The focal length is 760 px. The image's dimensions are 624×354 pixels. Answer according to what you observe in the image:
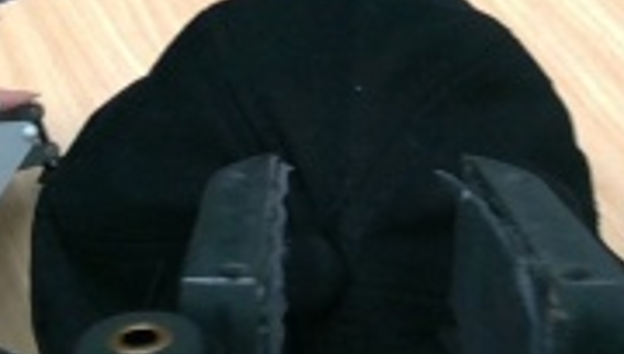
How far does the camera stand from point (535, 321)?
75 mm

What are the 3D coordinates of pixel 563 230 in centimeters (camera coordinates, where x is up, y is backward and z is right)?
(-0.6, -8.3, 2.7)

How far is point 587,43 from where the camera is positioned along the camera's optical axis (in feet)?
1.660

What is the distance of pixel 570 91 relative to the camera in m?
0.486

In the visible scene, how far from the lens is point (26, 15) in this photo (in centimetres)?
49.8

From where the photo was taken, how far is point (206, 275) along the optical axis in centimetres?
7.5

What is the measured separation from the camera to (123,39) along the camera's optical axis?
1.610 feet

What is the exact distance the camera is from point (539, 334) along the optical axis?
74mm

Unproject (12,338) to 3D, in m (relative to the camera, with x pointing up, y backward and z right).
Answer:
(-0.084, -0.389, -0.156)

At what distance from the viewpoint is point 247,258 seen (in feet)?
0.256

